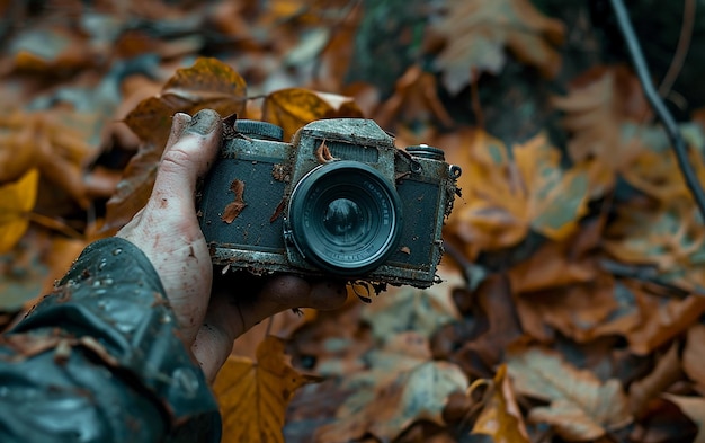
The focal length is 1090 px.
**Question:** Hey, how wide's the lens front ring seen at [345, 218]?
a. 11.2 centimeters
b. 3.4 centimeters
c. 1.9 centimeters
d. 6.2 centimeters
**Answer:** d

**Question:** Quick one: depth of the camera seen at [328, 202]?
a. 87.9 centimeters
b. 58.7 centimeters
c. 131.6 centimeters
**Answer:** b

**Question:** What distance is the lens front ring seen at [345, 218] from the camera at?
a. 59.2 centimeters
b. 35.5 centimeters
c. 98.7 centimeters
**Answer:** a

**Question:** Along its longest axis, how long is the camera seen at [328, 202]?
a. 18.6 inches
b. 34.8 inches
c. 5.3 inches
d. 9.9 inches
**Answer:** c

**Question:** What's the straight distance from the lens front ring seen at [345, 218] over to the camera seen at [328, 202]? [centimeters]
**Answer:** 1.3 centimeters.

